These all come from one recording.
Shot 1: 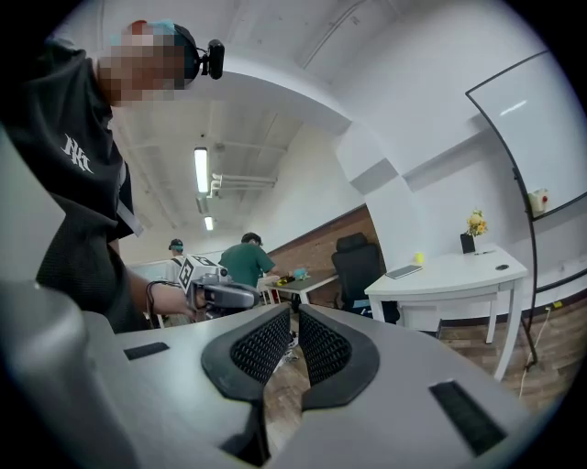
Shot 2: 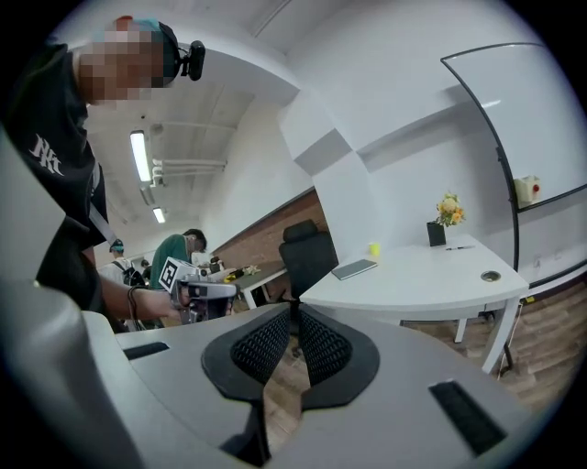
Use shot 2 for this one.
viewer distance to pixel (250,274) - 1606 mm
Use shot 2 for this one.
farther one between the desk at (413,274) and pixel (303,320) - the desk at (413,274)
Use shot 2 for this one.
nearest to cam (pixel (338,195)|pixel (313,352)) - pixel (313,352)
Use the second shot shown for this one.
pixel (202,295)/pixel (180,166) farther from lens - pixel (180,166)
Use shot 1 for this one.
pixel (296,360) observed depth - 1109 mm
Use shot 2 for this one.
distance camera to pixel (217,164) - 2156 mm
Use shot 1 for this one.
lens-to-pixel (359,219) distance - 1529 mm
